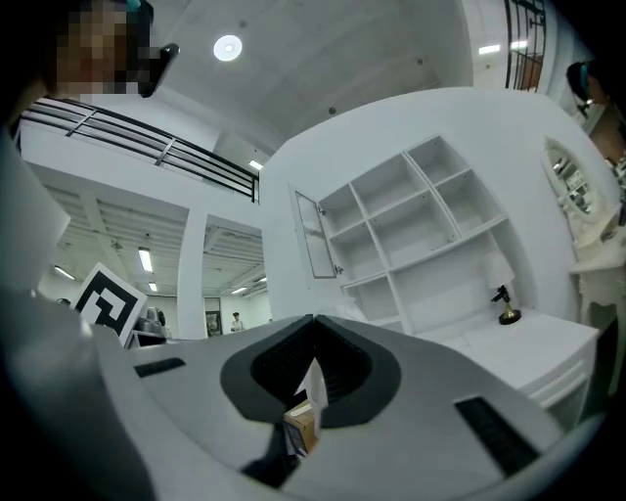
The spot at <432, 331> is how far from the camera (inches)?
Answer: 27.2 in
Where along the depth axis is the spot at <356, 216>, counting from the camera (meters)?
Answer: 1.155 m
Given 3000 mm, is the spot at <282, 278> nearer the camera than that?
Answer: Yes
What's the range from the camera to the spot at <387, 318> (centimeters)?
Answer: 73.9 cm
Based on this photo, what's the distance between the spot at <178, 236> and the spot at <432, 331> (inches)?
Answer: 120.2 in
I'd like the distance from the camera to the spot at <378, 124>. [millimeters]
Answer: 1165 mm
